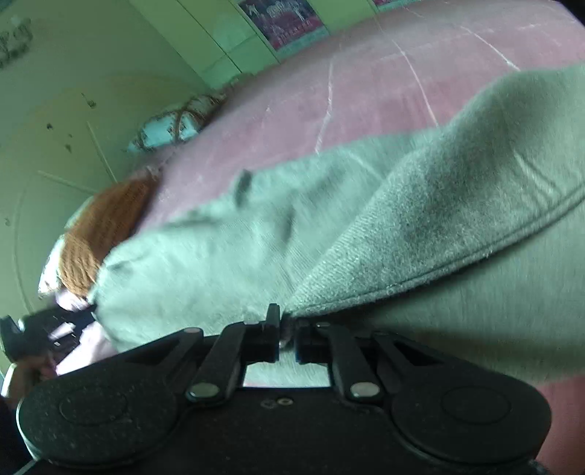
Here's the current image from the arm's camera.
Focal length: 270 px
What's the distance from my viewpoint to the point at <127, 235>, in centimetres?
68.1 centimetres
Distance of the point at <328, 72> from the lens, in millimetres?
543 millimetres
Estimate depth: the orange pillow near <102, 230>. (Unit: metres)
0.629 metres
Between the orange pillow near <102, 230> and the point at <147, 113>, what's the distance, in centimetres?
103.5 centimetres
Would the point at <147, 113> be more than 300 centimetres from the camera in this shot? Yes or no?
no
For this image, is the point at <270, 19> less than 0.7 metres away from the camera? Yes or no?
no
